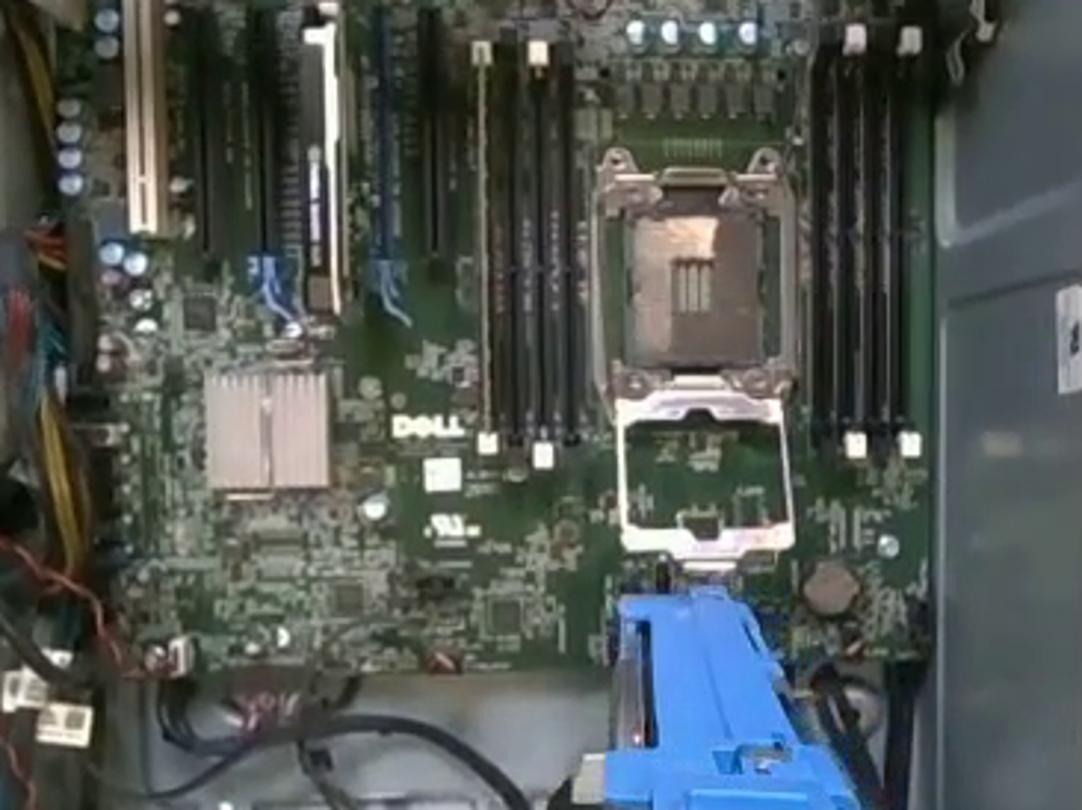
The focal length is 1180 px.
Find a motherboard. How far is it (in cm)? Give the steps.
Position in the image: (498, 208)
Edge pixels: (96, 280), (926, 258)
Size in pixels = sqrt((926 - 96)**2 + (280 - 258)**2) = 830 px
Actual size ~ 30.7 cm
Depth = focal length * actual size / size in pixels = 1180 * 30.7 / 830 = 43.6 cm
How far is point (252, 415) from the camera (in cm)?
42.9
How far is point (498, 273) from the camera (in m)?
0.435
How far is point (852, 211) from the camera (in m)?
0.443
